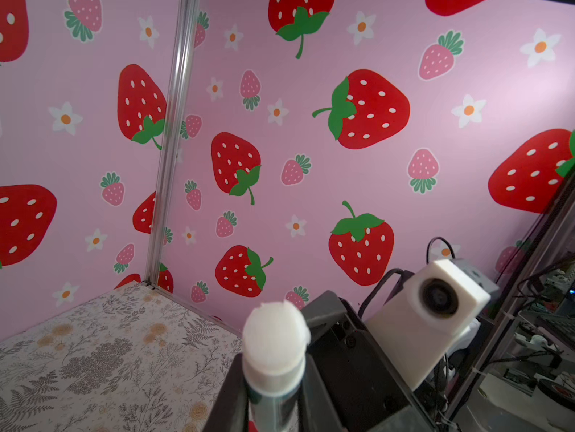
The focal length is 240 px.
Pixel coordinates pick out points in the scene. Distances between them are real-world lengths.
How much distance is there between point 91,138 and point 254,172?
1.353 feet

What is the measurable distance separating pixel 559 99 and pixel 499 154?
12.7cm

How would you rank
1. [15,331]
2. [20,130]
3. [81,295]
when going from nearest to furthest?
[20,130] < [15,331] < [81,295]

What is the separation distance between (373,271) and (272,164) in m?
0.394

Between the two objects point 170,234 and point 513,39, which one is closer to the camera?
point 513,39

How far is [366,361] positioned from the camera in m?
0.151

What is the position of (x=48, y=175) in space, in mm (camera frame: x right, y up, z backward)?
(-540, 86, -538)

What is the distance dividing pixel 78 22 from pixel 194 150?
1.146 feet

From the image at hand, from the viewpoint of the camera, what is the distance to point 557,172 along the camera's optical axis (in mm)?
519

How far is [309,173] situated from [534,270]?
0.538 meters

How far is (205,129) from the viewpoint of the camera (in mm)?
747

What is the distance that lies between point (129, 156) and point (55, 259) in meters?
0.310

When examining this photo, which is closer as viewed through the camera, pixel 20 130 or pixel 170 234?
pixel 20 130

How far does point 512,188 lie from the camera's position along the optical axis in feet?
1.788

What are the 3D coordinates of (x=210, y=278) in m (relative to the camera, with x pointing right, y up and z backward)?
(-0.266, -0.202, -0.825)

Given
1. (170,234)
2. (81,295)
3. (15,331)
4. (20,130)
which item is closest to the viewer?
(20,130)

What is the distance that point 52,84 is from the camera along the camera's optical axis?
50.4 centimetres

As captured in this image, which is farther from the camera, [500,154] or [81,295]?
[81,295]

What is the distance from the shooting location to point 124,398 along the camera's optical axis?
1.609 feet

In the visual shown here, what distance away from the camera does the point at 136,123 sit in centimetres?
69.4

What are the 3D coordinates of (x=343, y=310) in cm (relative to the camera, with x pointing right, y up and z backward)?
(3.7, -5.9, -16.2)

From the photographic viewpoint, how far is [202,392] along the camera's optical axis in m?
0.547

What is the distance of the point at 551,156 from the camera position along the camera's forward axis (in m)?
0.518
